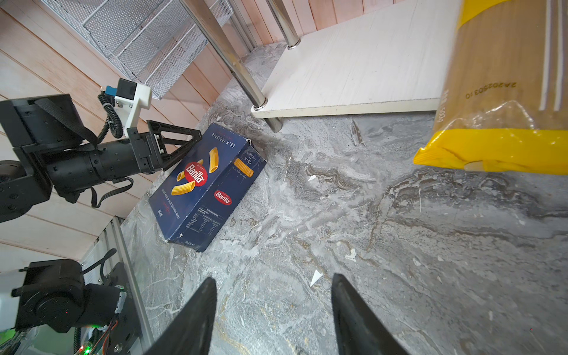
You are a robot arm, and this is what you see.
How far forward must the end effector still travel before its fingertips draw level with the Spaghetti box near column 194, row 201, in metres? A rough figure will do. 0.20 m
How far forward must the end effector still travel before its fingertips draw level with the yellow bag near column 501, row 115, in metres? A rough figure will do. 0.07 m
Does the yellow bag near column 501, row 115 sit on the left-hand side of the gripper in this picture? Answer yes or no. no
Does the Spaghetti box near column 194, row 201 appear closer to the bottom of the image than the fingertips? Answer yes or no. no
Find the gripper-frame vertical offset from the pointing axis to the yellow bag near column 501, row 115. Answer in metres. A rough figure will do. 0.06 m up
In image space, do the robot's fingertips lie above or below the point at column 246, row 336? above
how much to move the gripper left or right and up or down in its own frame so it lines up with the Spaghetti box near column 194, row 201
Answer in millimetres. 117 mm left, 91 mm down
